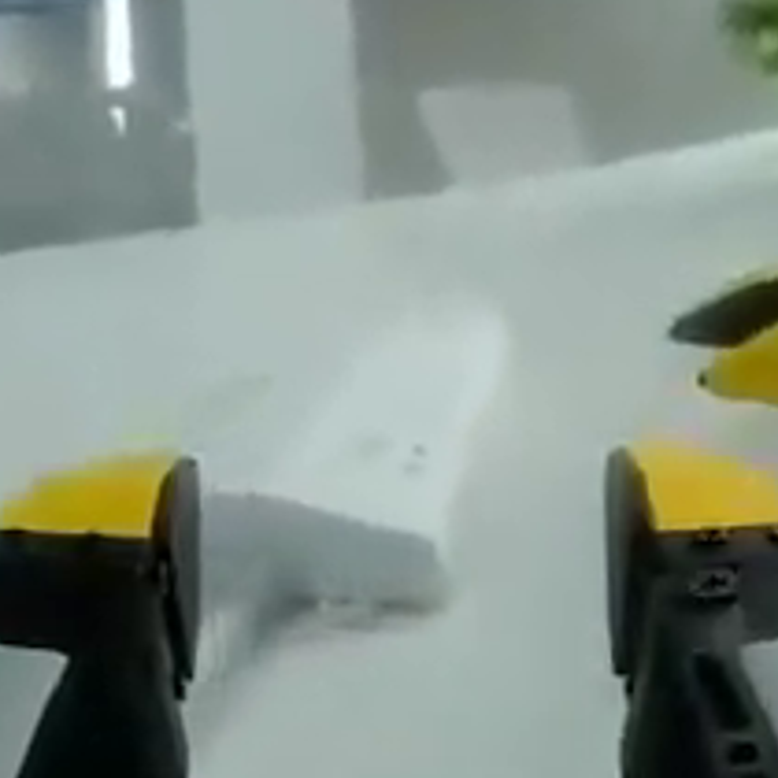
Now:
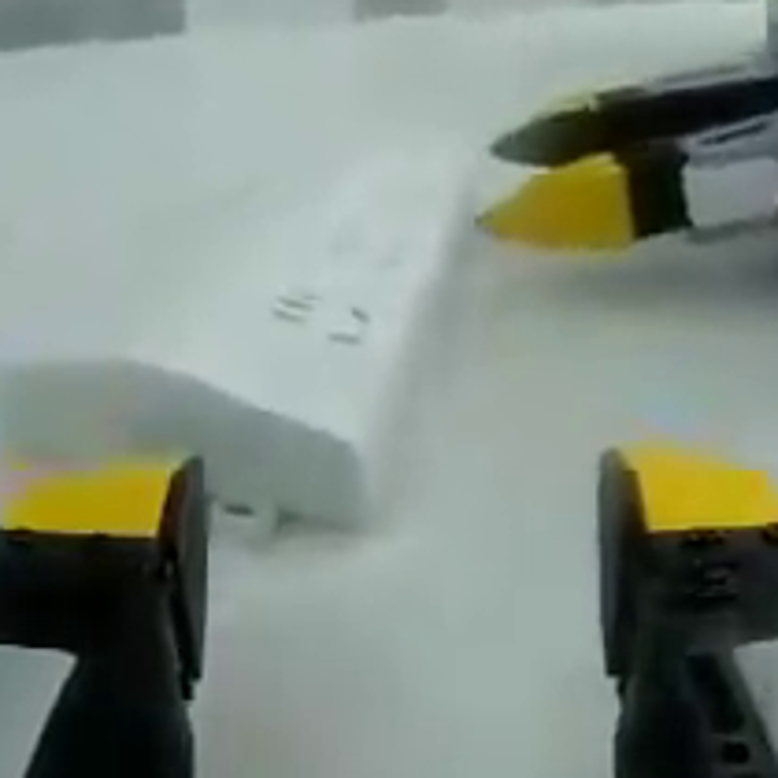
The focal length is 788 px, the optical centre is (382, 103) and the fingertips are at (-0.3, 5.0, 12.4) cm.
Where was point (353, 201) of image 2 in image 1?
[407, 358]
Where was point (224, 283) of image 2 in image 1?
[297, 432]
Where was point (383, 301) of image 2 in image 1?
[442, 437]
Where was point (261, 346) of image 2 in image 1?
[338, 475]
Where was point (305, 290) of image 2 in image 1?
[371, 434]
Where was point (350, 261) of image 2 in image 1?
[408, 407]
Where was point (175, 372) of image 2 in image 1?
[265, 495]
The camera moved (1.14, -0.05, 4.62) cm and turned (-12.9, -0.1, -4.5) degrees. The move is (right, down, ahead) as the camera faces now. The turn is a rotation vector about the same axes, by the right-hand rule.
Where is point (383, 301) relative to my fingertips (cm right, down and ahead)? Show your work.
Match in image 1: (442, 437)
Lens distortion: too large to triangulate
Estimated depth ~ 19.4 cm
Right of the camera = (x - centre x) * depth / focal length = (383 - 382) * 19.4 / 788 = 0.0 cm
Down from the camera = (y - centre y) * depth / focal length = (301 - 103) * 19.4 / 788 = 4.9 cm
Offset = (right, down, depth) - fingertips = (0.0, 4.9, 19.4) - (-0.3, 5.0, 12.4) = (0.3, -0.1, 7.0) cm
Between the fingers? no
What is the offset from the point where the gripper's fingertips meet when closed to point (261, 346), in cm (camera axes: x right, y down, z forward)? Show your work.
Match in image 1: (338, 475)
Lens distortion: too large to triangulate
Estimated depth ~ 16.3 cm
Right of the camera ~ -2.6 cm
Down from the camera ~ 5.2 cm
Offset = (right, down, depth) - fingertips = (-2.6, 5.2, 16.3) - (-0.3, 5.0, 12.4) = (-2.3, 0.2, 3.9) cm
Between the fingers? no
